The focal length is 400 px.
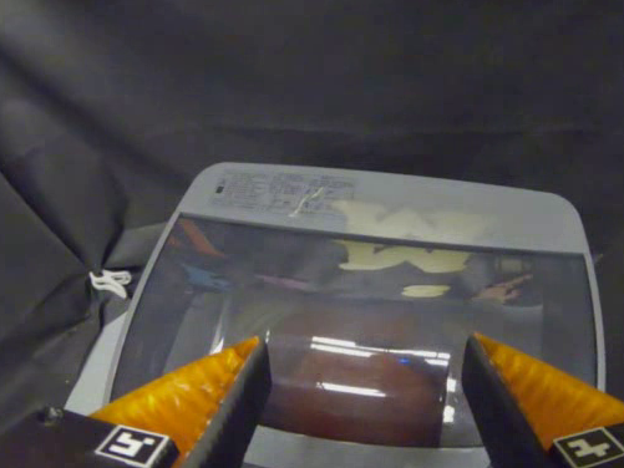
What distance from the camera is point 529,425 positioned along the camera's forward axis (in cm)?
8.7

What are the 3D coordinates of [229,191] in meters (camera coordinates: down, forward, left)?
(-0.040, 0.329, 0.069)

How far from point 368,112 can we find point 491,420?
53.8cm

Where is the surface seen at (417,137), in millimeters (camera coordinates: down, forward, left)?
(-176, 607, -167)

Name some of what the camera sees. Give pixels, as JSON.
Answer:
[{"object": "reddish-brown garment", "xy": [358, 390]}, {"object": "closed tinted glass lid", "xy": [364, 298]}]

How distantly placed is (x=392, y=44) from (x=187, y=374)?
0.488 m

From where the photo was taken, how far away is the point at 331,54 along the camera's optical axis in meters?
0.480

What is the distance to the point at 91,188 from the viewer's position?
80.7cm

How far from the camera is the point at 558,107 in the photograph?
0.507 meters

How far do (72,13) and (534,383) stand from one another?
2.254ft

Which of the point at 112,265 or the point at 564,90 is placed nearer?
the point at 564,90

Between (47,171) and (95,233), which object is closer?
(47,171)

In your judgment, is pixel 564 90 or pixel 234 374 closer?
pixel 234 374

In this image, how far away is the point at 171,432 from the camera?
0.094 meters

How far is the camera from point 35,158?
2.348ft

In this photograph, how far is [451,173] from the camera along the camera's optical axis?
67.7 centimetres

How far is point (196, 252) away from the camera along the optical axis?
0.317 m

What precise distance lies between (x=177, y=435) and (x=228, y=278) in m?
0.216
